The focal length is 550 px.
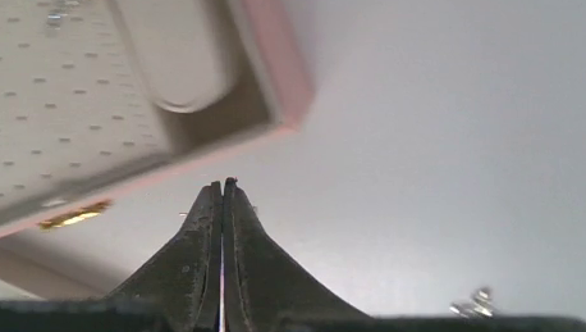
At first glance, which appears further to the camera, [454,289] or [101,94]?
[454,289]

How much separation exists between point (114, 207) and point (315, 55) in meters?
0.148

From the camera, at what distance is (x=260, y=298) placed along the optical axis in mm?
78

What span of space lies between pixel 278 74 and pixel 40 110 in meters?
0.106

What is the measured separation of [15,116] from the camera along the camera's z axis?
233 millimetres

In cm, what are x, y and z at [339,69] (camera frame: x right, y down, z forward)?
(2.3, -4.9, 28.4)

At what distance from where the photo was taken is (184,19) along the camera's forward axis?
0.202 m

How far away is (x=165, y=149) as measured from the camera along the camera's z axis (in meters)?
0.224

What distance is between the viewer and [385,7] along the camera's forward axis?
274 mm

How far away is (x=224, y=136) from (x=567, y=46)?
0.549ft

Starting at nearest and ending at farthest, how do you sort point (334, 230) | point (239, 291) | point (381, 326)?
point (381, 326), point (239, 291), point (334, 230)

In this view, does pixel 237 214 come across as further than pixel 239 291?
Yes

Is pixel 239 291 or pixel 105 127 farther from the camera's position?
pixel 105 127

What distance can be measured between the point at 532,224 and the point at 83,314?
29.3 cm

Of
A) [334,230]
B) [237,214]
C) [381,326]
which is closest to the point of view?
[381,326]

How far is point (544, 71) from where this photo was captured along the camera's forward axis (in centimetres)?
27.3

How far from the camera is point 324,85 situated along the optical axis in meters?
0.287

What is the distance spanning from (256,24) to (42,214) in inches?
4.99

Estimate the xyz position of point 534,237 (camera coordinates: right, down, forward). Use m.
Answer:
(0.120, 0.035, 0.295)

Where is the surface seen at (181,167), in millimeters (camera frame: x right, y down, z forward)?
(-47, 0, 224)

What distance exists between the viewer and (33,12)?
0.220 meters

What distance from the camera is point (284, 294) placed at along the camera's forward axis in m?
0.080

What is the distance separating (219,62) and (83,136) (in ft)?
0.239
